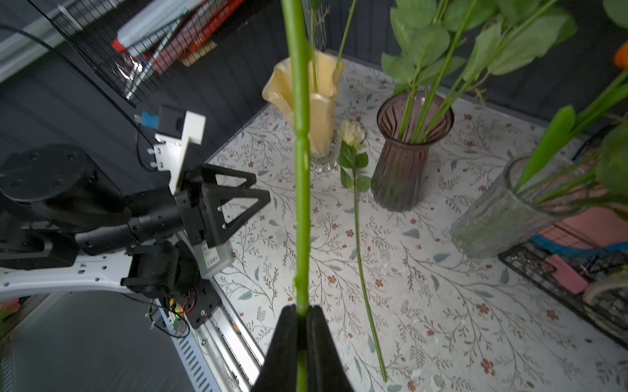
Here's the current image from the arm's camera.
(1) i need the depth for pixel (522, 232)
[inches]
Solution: 10.8 inches
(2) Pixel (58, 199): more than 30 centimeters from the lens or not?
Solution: No
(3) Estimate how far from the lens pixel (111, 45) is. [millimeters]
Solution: 420 millimeters
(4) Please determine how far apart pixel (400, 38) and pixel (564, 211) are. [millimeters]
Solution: 272 millimeters
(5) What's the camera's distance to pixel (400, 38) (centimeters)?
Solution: 31.0 centimeters
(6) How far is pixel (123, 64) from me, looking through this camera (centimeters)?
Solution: 40.2 centimeters
